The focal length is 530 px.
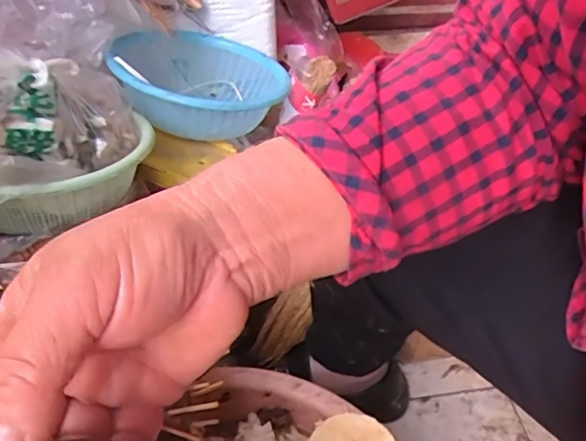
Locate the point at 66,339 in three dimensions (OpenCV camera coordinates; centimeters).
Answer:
(-6.9, 3.6, 16.1)

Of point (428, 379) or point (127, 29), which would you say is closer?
point (127, 29)

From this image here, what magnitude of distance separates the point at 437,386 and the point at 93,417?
0.599m

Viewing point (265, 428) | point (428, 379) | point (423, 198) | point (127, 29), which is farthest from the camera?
point (428, 379)

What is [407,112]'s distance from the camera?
24.9 cm

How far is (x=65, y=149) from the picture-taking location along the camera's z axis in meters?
0.476

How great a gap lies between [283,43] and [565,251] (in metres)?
0.671

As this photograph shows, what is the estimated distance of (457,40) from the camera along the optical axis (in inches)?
10.75

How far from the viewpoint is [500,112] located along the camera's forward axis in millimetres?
254

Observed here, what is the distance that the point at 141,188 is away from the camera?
603mm

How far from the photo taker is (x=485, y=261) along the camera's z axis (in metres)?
0.349

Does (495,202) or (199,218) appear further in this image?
(495,202)

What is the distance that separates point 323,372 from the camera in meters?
0.624

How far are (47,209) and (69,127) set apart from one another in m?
0.077

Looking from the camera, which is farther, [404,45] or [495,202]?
[404,45]

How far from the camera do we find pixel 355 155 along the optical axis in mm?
231

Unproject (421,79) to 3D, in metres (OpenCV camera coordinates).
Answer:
(0.063, -0.069, 0.260)

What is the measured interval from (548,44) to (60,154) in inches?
15.72

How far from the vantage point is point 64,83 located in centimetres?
49.1

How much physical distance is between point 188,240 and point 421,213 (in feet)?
0.376

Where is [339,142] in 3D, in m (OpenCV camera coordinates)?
(0.020, -0.034, 0.231)

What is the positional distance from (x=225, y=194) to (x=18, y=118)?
31.6 centimetres

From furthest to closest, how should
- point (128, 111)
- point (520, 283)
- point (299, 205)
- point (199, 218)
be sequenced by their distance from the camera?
point (128, 111) > point (520, 283) > point (299, 205) > point (199, 218)
